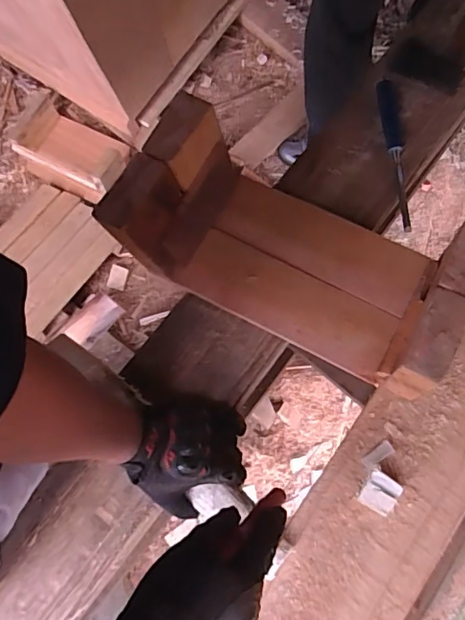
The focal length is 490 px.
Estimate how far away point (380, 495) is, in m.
0.586
